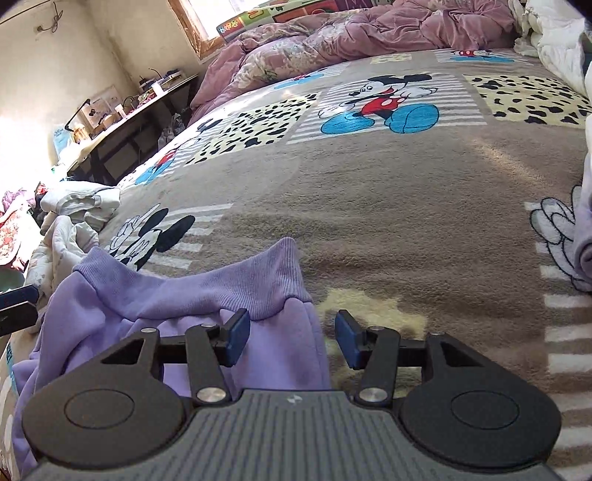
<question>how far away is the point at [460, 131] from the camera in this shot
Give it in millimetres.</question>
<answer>The depth is 270 millimetres.</answer>
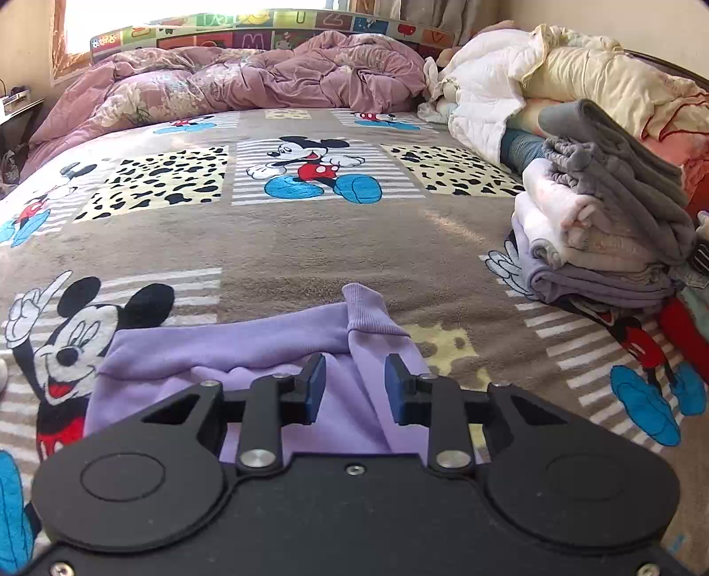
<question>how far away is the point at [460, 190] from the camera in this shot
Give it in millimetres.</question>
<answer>The depth is 567 millimetres.</answer>
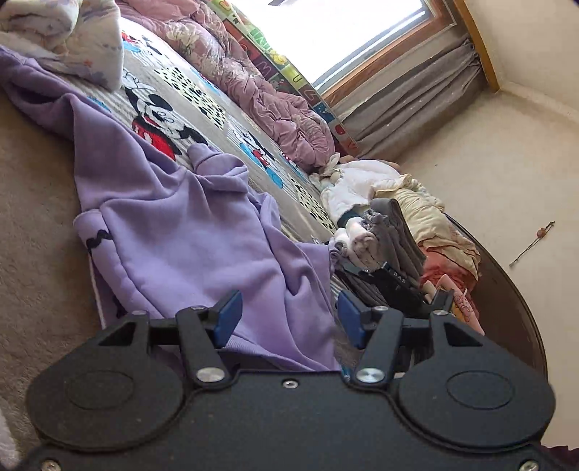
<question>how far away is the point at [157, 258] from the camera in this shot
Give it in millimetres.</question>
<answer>The depth is 191 millimetres.</answer>
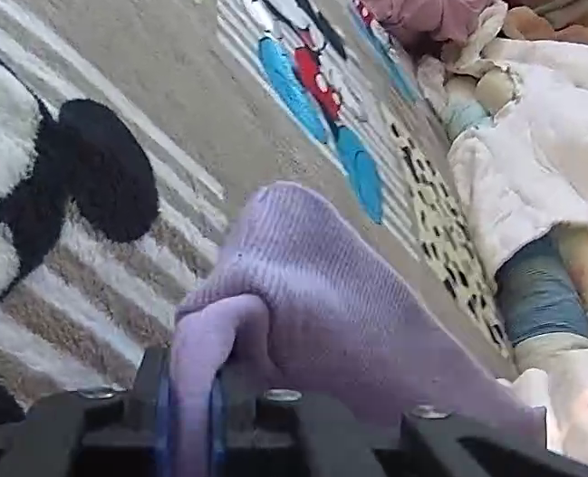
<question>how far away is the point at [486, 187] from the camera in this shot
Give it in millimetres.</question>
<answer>The depth is 1022 millimetres.</answer>
